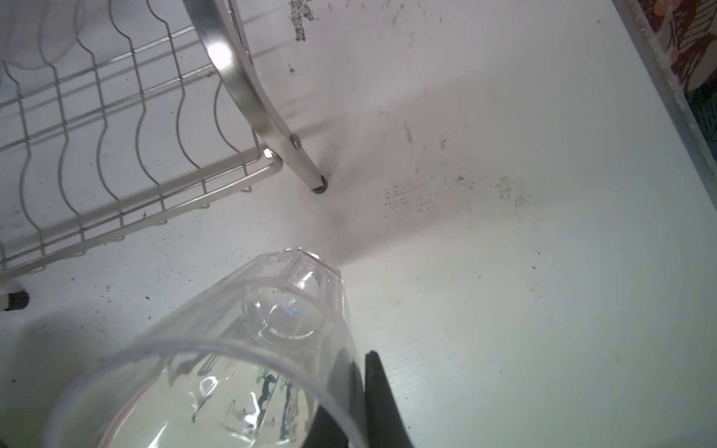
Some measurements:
point (642, 416) further than 10 cm from cam
(yes/no)
=> Yes
Please compare point (384, 416) and point (499, 385) and say which is nearer to the camera.
=> The nearer to the camera, of point (384, 416) and point (499, 385), is point (384, 416).
What is the Euclidean distance between point (382, 127) and point (499, 385)?
=> The actual distance between point (382, 127) and point (499, 385) is close to 23.1 cm.
How far off is point (233, 243) from whoever took this picture?
=> In camera coordinates, point (233, 243) has a depth of 23.6 cm.
What's the distance between point (629, 187) and point (384, 416)?
=> Measured point to point, point (629, 187) and point (384, 416) are 28.5 cm apart.
Say the depth of point (629, 187).
=> Judging by eye, point (629, 187) is 21.7 cm from the camera.
Roughly how far is point (233, 243) from point (642, 416) in the actual scene?
=> Taking depth into account, point (233, 243) and point (642, 416) are 36.4 cm apart.
What's the distance from my viewpoint to point (327, 161)?
=> In camera coordinates, point (327, 161) has a depth of 23.8 cm.
